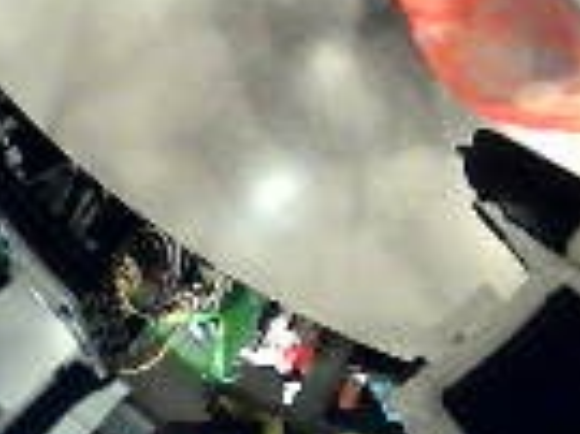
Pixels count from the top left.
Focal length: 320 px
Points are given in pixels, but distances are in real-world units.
Query: Please compute the straight-line distance between the spot at 122,118 and the spot at 543,143.
Result: 236 mm
Query: Any idea how far the spot at 350,36 is from the spot at 225,315?
Result: 1087 mm
Query: Which is the closer of the two, the spot at 122,118 or the spot at 350,36?
Result: the spot at 350,36
Query: I'd like the distance from the camera to the spot at 440,251.
Result: 153 mm
Query: In this image, which is closer: the spot at 66,148 or the spot at 165,88?
Result: the spot at 165,88
Query: Is the spot at 543,143 more than 200 mm from where the picture was taken? (Y/N)
Result: N
Query: Give me the range from the camera to the spot at 225,315.
Result: 1094 mm
Query: Now find how far the spot at 165,88 is from the spot at 66,148.
Result: 157 mm
